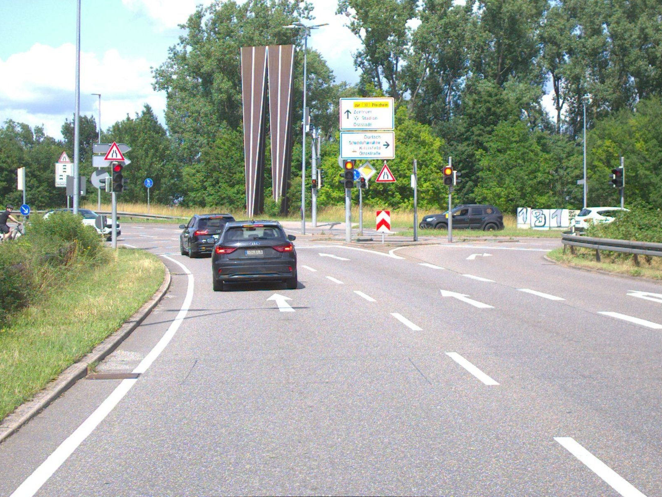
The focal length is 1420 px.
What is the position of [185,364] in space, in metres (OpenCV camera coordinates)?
(-1.51, 1.19, 14.63)

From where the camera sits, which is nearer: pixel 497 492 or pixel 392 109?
pixel 497 492

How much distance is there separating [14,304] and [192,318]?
3720 millimetres

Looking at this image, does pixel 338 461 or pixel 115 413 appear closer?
pixel 338 461

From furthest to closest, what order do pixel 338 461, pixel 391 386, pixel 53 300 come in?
pixel 53 300, pixel 391 386, pixel 338 461

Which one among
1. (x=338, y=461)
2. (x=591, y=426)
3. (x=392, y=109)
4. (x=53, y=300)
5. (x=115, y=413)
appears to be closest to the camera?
(x=338, y=461)

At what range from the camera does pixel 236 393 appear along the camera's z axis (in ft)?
40.4

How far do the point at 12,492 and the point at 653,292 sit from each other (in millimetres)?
20483

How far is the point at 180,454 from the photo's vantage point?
913 cm

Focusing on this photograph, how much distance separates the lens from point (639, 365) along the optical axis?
1434 centimetres

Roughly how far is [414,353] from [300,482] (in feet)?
24.8

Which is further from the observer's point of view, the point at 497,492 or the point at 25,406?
the point at 25,406

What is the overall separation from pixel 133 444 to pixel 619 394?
4622 mm

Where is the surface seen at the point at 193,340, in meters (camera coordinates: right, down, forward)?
(-1.68, 1.12, 17.30)

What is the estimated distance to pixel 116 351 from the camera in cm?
1535

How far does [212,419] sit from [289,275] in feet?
56.9

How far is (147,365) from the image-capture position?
14.6 meters

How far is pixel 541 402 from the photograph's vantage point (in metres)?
11.6

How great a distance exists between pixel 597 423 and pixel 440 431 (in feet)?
4.08

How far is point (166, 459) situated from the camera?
8.94 m

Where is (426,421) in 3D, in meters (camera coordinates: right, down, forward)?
(0.72, 1.29, 10.64)

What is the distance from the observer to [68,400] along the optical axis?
11720mm

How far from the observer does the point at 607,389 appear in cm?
1253
